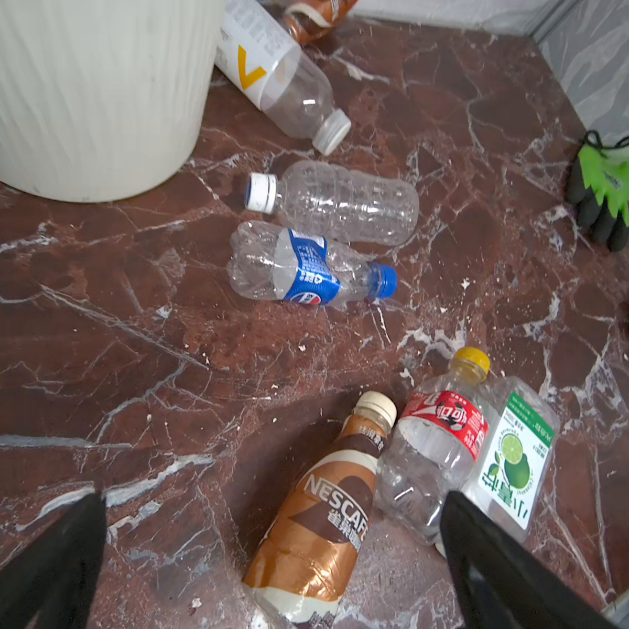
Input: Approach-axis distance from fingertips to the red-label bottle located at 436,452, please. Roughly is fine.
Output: 13 centimetres
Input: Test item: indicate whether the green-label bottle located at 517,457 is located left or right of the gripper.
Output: Right
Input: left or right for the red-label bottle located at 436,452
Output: Right
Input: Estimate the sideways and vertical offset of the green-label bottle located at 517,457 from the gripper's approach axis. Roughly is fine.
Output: 21 centimetres right, 15 centimetres down
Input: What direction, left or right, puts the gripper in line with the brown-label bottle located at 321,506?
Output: Right
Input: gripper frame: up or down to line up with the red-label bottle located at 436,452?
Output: Down
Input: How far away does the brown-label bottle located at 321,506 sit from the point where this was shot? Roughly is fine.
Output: 23 centimetres
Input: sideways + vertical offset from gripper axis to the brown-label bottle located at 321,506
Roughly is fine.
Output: 3 centimetres right, 12 centimetres down
